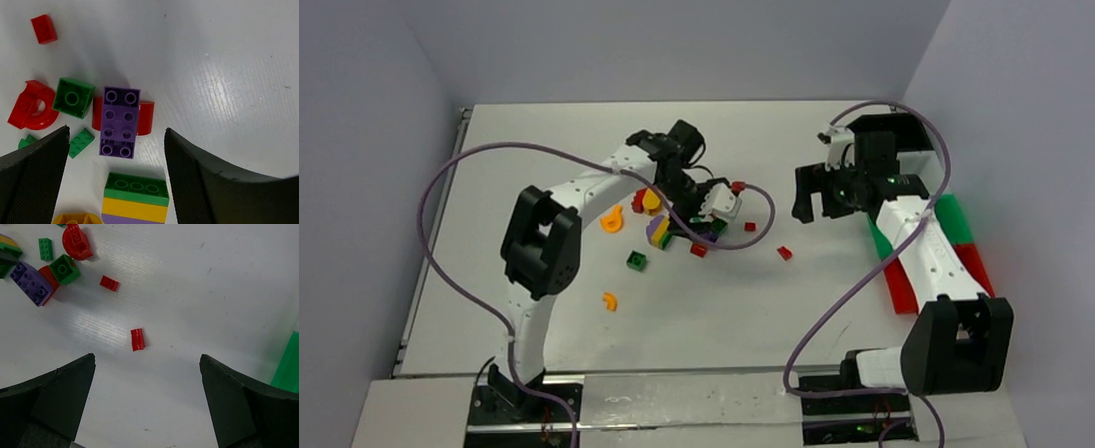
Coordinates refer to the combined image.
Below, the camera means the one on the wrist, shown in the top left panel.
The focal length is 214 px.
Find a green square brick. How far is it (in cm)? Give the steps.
Pixel: (73, 97)
Edges: (56, 91), (89, 103)
Size in pixels = sqrt((89 - 56)^2 + (103 - 91)^2) = 35 px
Actual size ≈ 3.3 cm
Distance from the camera = focal length * actual size / size in pixels = 214 * 3.3 / 35 = 20.2 cm
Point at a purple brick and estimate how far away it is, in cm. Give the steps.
Pixel: (120, 122)
Edges: (116, 156), (122, 88)
Size in pixels = sqrt((122 - 116)^2 + (156 - 88)^2) = 68 px
Actual size ≈ 6.1 cm
Distance from the camera = focal length * actual size / size in pixels = 214 * 6.1 / 68 = 19.2 cm
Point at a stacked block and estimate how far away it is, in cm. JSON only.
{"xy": [135, 203], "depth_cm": 20.7}
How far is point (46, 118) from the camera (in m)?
0.217
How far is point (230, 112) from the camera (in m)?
0.214
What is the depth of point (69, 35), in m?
0.210
